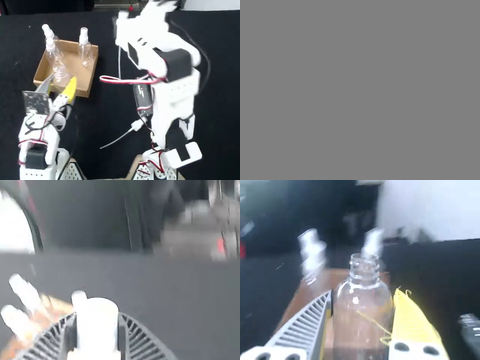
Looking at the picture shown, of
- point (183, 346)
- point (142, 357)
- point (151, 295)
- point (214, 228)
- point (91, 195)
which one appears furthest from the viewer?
point (214, 228)

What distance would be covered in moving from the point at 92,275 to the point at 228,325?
24.8 centimetres

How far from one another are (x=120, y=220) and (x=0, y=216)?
1514 mm

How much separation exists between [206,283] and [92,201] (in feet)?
1.217

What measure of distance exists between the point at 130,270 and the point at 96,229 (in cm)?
29.0

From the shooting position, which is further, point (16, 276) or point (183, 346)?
point (16, 276)

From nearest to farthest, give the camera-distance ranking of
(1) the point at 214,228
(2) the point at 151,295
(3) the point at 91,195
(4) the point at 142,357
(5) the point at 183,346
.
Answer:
(4) the point at 142,357
(5) the point at 183,346
(2) the point at 151,295
(3) the point at 91,195
(1) the point at 214,228

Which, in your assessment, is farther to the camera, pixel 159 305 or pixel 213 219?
pixel 213 219

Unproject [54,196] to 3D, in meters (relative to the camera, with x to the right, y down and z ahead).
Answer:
(-0.168, -0.190, 0.642)

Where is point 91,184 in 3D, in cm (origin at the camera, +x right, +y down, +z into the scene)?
(-7.0, -20.8, 61.2)

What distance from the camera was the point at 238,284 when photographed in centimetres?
42.0

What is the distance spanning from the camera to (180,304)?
0.417m

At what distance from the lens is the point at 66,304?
0.455 m

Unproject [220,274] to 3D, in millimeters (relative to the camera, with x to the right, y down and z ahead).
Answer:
(171, 7, 436)

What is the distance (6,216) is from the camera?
1.862 m

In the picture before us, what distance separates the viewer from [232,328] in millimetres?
381

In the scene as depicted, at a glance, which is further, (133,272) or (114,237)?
(114,237)

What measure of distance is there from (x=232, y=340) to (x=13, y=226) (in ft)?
5.674

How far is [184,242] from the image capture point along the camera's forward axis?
1374 millimetres

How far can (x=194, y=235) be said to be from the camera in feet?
4.555

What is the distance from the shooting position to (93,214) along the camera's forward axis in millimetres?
684

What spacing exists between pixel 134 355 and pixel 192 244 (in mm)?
1325

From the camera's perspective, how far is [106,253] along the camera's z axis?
20.00 inches
